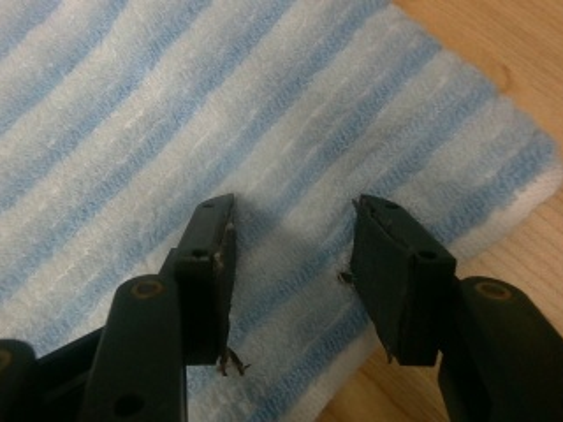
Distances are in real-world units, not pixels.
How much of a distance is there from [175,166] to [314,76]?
55 mm

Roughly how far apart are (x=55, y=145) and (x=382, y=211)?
0.109 m

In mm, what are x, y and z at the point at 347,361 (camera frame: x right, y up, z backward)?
(20, -45, -117)

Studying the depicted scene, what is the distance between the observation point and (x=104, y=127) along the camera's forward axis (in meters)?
0.126

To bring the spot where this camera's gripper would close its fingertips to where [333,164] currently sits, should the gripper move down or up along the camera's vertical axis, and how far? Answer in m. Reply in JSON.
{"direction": "up", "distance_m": 0.021}

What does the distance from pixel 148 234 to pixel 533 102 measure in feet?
0.424

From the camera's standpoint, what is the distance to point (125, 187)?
124 mm

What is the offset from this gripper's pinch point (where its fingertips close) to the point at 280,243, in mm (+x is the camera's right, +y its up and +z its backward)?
(-2, -4, -8)

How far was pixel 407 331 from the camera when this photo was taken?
7.5 centimetres

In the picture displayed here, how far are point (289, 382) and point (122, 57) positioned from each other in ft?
0.396

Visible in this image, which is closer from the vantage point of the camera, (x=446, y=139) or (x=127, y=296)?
(x=127, y=296)

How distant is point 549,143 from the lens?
123 mm

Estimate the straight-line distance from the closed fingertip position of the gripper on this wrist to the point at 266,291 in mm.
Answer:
21

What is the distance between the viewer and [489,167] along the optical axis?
0.401ft

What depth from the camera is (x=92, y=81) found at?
0.420 feet

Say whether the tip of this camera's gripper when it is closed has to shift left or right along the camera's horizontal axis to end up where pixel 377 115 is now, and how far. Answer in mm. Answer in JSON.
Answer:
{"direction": "right", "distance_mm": 29}

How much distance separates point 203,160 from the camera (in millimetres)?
125

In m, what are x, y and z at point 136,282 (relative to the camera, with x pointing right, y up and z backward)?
(-0.027, -0.013, -0.070)

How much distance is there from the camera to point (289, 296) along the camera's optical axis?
0.119 metres

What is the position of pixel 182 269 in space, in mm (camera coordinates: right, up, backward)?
(-19, -11, -72)

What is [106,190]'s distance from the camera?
0.407ft

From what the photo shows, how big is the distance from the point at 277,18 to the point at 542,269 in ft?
0.379

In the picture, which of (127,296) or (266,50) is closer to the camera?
(127,296)

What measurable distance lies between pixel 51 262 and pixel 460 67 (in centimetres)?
14.8
